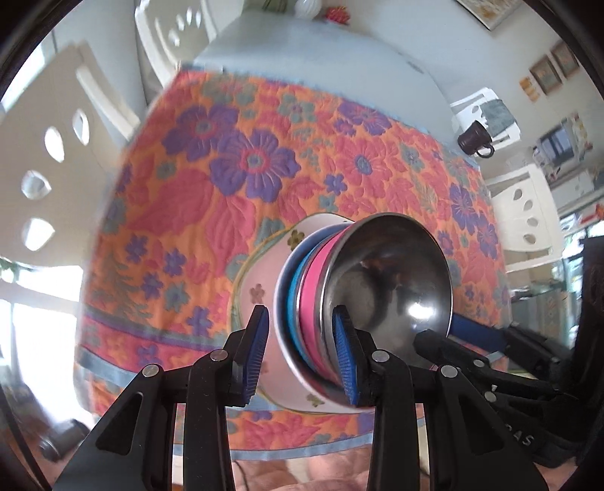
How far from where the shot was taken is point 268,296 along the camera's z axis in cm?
18.6

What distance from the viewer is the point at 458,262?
326mm

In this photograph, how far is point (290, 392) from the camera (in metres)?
0.167

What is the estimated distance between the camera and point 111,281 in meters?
0.181

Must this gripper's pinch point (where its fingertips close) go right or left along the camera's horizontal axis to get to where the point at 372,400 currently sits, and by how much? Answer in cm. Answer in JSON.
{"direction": "right", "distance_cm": 2.5}

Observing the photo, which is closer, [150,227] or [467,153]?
[150,227]

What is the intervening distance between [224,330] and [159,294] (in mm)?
73

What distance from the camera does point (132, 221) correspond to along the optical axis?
8.00 inches

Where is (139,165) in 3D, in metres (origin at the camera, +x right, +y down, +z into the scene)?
(-0.193, -0.106, 0.219)

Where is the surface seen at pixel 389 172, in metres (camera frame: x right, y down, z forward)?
(0.139, -0.124, 0.325)

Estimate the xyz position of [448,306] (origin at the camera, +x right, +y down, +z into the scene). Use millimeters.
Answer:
(107, 38, 140)

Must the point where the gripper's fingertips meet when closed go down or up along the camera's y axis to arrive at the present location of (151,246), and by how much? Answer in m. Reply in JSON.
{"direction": "up", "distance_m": 0.043}

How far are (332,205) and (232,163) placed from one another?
0.427ft

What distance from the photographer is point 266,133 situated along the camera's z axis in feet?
0.920

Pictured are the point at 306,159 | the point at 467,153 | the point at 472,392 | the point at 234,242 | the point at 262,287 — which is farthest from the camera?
the point at 467,153

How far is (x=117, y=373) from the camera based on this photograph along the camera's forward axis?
157 mm

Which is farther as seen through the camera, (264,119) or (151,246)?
(264,119)

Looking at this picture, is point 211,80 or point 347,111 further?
point 347,111

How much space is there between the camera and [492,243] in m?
0.381

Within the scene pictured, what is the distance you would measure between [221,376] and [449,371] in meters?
0.081

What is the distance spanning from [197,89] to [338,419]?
494 millimetres

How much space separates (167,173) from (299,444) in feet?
1.118

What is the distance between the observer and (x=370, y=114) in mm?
364

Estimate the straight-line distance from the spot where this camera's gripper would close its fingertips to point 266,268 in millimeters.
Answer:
69

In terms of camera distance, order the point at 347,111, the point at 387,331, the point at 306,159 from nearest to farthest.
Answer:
1. the point at 387,331
2. the point at 306,159
3. the point at 347,111

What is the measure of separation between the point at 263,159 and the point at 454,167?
41.8cm

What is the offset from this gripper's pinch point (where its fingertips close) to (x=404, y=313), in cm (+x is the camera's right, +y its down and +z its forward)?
(7.8, 0.9, 2.5)
